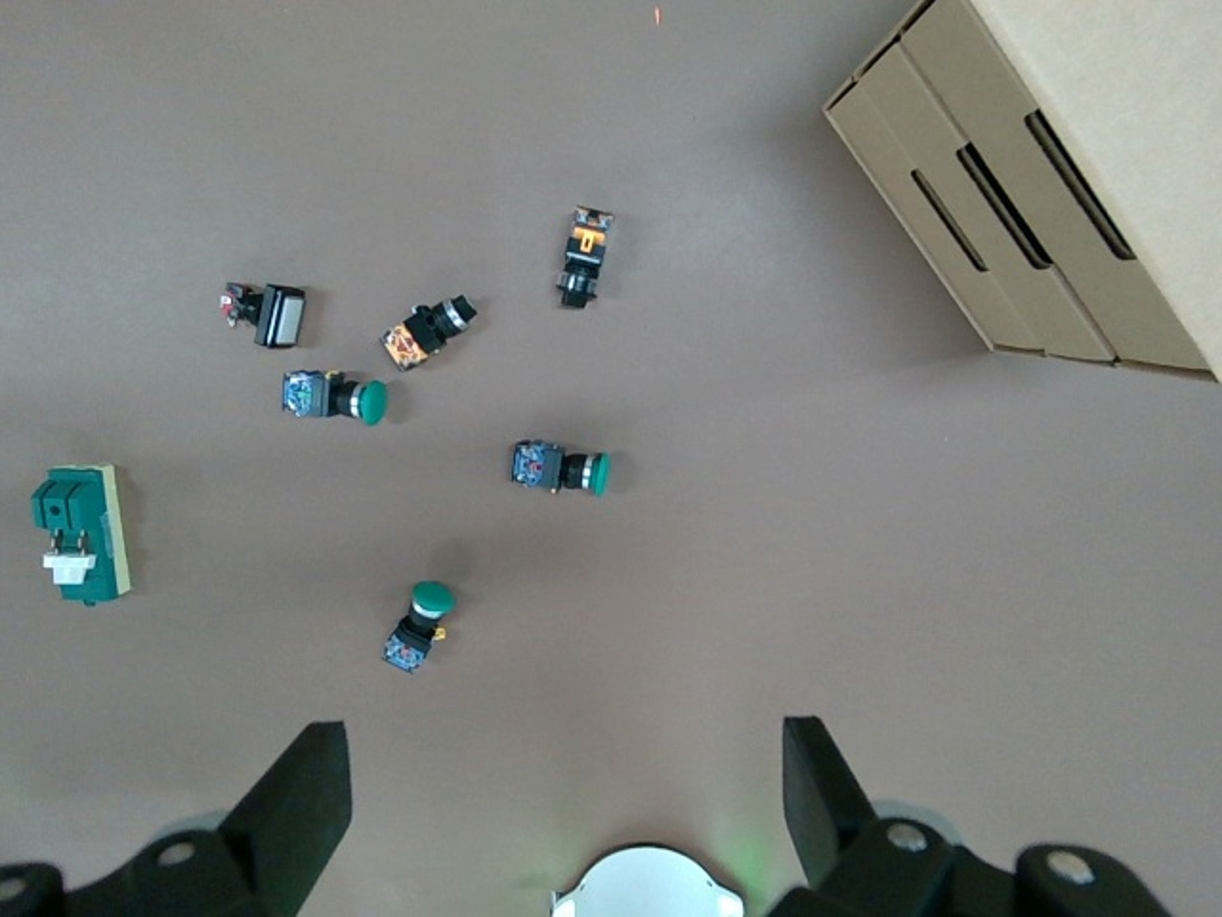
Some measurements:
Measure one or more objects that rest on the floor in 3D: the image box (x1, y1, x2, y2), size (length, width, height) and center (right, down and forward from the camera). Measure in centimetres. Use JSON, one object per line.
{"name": "small black device", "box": [556, 206, 613, 308], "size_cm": [7.5, 3.1, 3.6], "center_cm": [-2.1, -15.9, 58.7]}
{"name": "small black device", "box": [220, 283, 306, 348], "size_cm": [6.6, 4.7, 3.2], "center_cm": [-28.6, -11.8, 60.8]}
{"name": "blue bottle with teal cap", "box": [384, 581, 456, 672], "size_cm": [8.0, 3.9, 3.1], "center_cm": [-16.8, 14.7, 65.9]}

